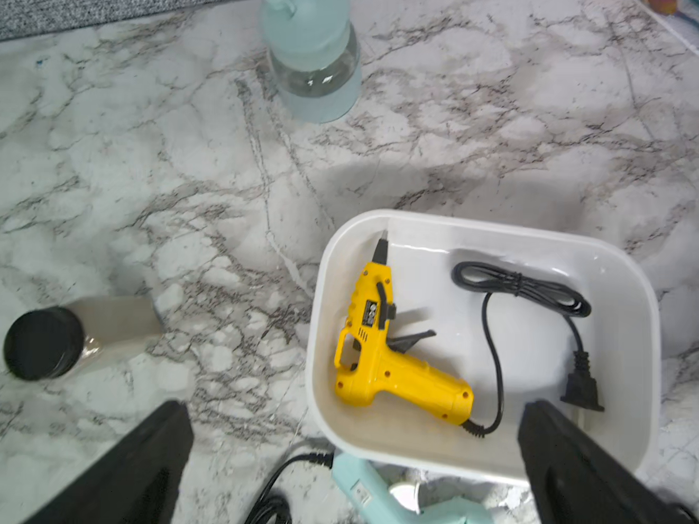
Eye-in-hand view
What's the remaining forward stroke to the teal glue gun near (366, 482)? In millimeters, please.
About 98 millimeters.
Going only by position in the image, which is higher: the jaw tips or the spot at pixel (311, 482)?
The jaw tips.
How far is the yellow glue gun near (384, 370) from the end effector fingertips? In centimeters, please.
About 20.1 centimeters.
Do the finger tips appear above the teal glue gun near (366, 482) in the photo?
Yes.
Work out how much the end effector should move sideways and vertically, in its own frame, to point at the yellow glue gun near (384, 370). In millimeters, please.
29 millimeters to the right, 142 millimeters down.
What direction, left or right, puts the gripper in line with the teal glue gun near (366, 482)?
Right.
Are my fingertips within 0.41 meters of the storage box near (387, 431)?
Yes.
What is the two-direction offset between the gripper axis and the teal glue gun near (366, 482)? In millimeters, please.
14 millimeters to the right, 212 millimeters down.
